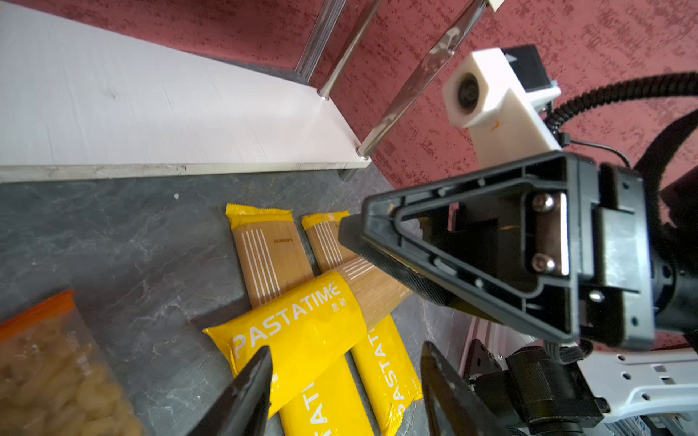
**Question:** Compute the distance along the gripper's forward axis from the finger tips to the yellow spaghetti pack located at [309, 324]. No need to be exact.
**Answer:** 5 inches

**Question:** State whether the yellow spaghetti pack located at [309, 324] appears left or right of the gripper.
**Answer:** Left

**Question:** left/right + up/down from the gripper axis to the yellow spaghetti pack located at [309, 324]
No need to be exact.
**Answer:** Left by 1 inch, then down by 4 inches

